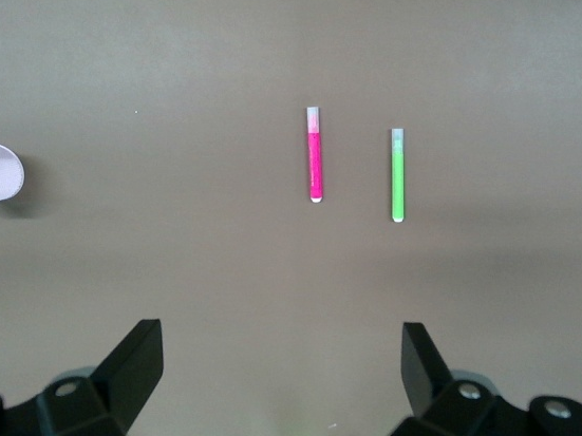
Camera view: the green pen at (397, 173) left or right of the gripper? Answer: Easy: right.
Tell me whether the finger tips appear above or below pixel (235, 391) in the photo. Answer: The finger tips appear above pixel (235, 391) in the photo.
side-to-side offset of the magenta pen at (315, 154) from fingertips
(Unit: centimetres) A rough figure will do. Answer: It's 2 cm right.
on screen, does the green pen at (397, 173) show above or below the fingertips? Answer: In the image, the green pen at (397, 173) is above the fingertips.
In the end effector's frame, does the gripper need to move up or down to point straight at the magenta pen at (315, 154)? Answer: Shift up.
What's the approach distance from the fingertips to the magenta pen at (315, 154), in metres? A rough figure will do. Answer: 0.42 m more.
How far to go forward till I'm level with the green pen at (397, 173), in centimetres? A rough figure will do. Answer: It's 41 cm.
